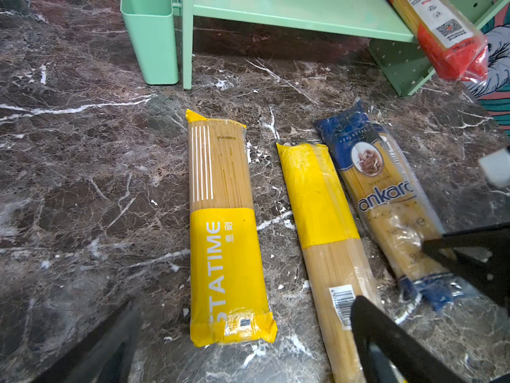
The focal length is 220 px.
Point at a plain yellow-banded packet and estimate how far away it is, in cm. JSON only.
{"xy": [230, 310], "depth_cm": 20.3}
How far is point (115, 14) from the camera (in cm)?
41.6
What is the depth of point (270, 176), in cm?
32.5
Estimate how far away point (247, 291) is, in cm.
21.6
